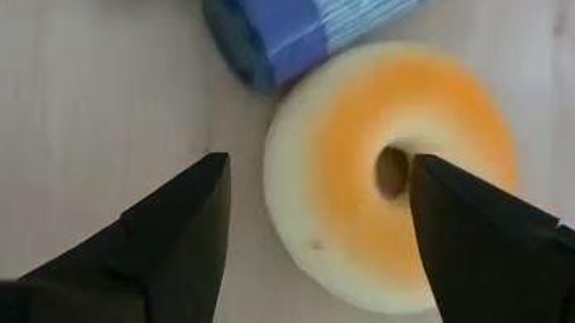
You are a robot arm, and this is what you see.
For the tool tip to get to the purple bottle at x=295, y=7, move it 0.3cm left, 2.3cm up and 5.9cm forward.
For the fingertips to be even with the donut at x=390, y=105, the arm must advance 5.4cm.
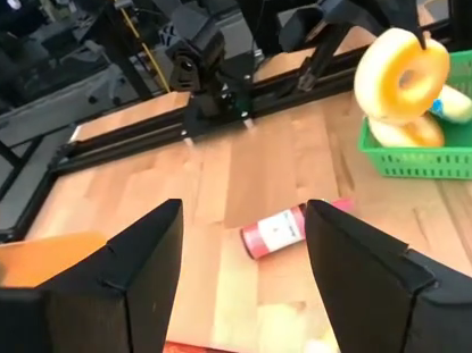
For the tool tip to get to the donut at x=402, y=74, move it 14.4cm right, 1.4cm up and 20.2cm forward.
For the fingertips to be even with the green basket at x=454, y=160, the arm must advance 22.8cm.
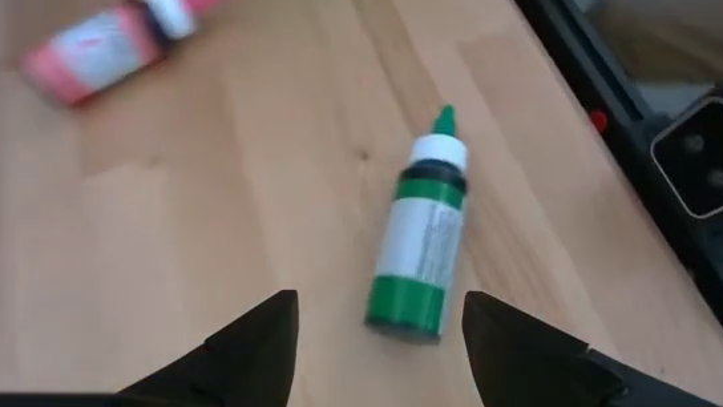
For the fingertips to be even with the bottle at x=413, y=273, the arm must advance 7.0cm.
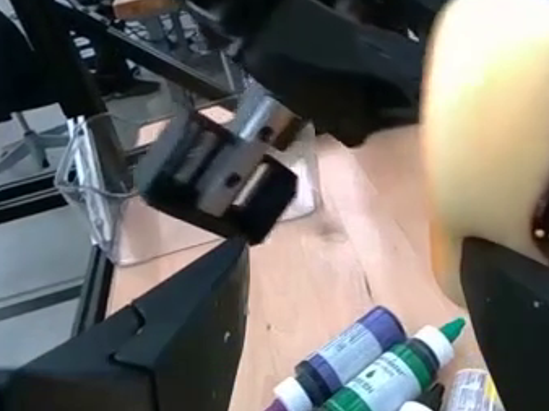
For the fingertips to be even with the bottle at x=338, y=361, the arm must advance 18.4cm.
